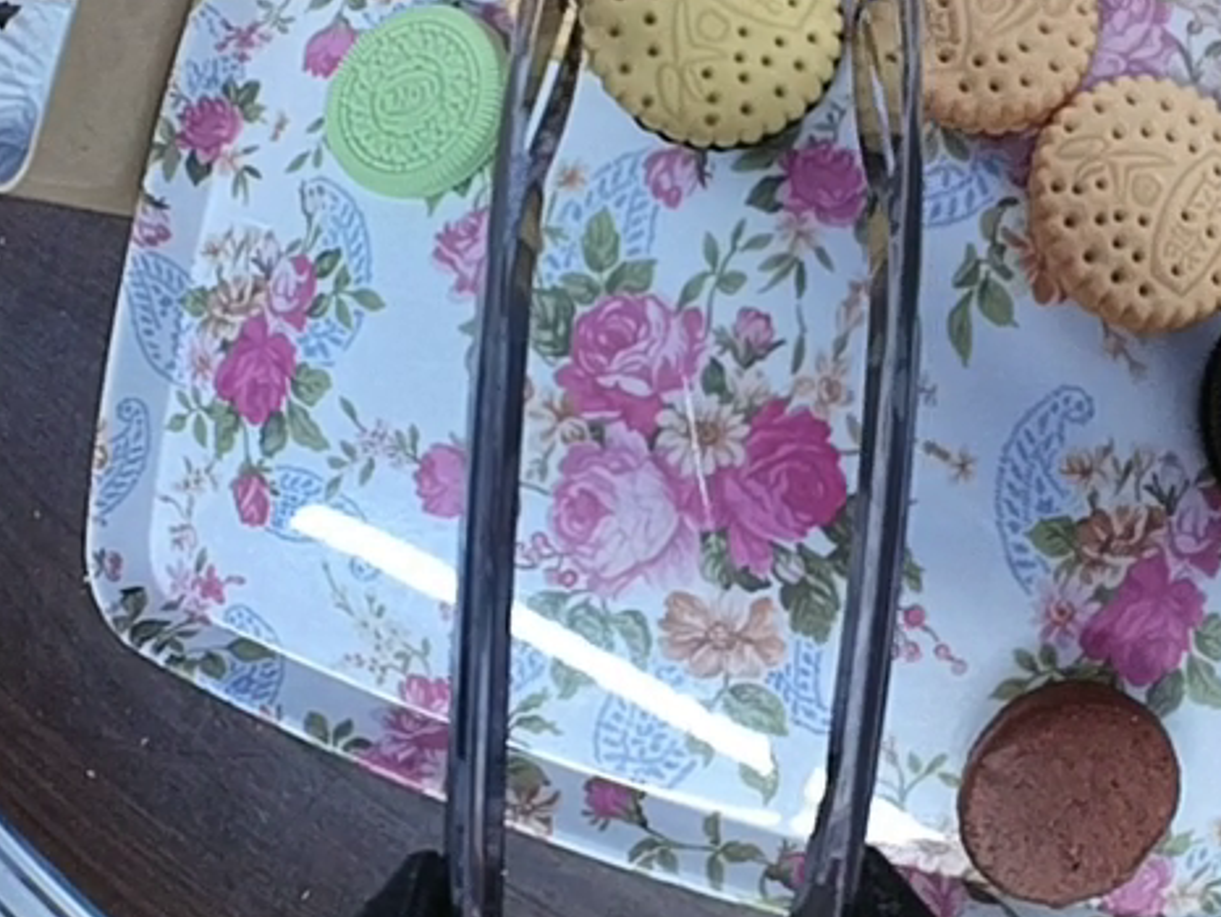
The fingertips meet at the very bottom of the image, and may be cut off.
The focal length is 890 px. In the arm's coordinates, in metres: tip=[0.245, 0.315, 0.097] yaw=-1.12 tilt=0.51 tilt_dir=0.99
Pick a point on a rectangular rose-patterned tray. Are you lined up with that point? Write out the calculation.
Rectangular rose-patterned tray: pixel (197, 554)
Where the gripper would land: (756, 694)
Error right in the image ≈ -0.140 m
Error up in the image ≈ 0.023 m
Image right, in the arm's axes = (cos(yaw), sin(yaw)) = (cos(-1.12), sin(-1.12)) = (0.436, -0.900)
Image up, in the arm's axes = (-sin(yaw), cos(yaw)) = (0.900, 0.436)
Move = error right × image right + error up × image up = -0.140 × (0.436, -0.900) + 0.023 × (0.900, 0.436) = (-0.040, 0.136) m
Goal = tip + move = (0.245, 0.315) + (-0.040, 0.136) = (0.205, 0.451) m
Distance to move = √((-0.040)² + 0.136²) = 0.142 m
Lined up (within 0.02 m)? 0.142 ≥ 0.02, so no
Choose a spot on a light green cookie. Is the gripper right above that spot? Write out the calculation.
Light green cookie: pixel (420, 100)
Where the gripper would land: (756, 694)
Error right in the image ≈ -0.066 m
Error up in the image ≈ 0.124 m
Image right, in the arm's axes = (cos(yaw), sin(yaw)) = (cos(-1.12), sin(-1.12)) = (0.436, -0.900)
Image up, in the arm's axes = (-sin(yaw), cos(yaw)) = (0.900, 0.436)
Move = error right × image right + error up × image up = -0.066 × (0.436, -0.900) + 0.124 × (0.900, 0.436) = (0.083, 0.113) m
Goal = tip + move = (0.245, 0.315) + (0.083, 0.113) = (0.328, 0.428) m
Distance to move = √(0.083² + 0.113²) = 0.140 m
Lined up (within 0.02 m)? 0.140 ≥ 0.02, so no
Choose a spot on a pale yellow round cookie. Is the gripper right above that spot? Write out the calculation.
Pale yellow round cookie: pixel (711, 17)
Where the gripper would land: (756, 694)
Error right in the image ≈ -0.001 m
Error up in the image ≈ 0.128 m
Image right, in the arm's axes = (cos(yaw), sin(yaw)) = (cos(-1.12), sin(-1.12)) = (0.436, -0.900)
Image up, in the arm's axes = (-sin(yaw), cos(yaw)) = (0.900, 0.436)
Move = error right × image right + error up × image up = -0.001 × (0.436, -0.900) + 0.128 × (0.900, 0.436) = (0.115, 0.057) m
Goal = tip + move = (0.245, 0.315) + (0.115, 0.057) = (0.360, 0.372) m
Distance to move = √(0.115² + 0.057²) = 0.128 m
Lined up (within 0.02 m)? 0.128 ≥ 0.02, so no
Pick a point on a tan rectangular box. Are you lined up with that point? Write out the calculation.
Tan rectangular box: pixel (132, 30)
Where the gripper would land: (756, 694)
Error right in the image ≈ -0.137 m
Error up in the image ≈ 0.151 m
Image right, in the arm's axes = (cos(yaw), sin(yaw)) = (cos(-1.12), sin(-1.12)) = (0.436, -0.900)
Image up, in the arm's axes = (-sin(yaw), cos(yaw)) = (0.900, 0.436)
Move = error right × image right + error up × image up = -0.137 × (0.436, -0.900) + 0.151 × (0.900, 0.436) = (0.076, 0.189) m
Goal = tip + move = (0.245, 0.315) + (0.076, 0.189) = (0.321, 0.504) m
Distance to move = √(0.076² + 0.189²) = 0.204 m
Lined up (within 0.02 m)? 0.204 ≥ 0.02, so no
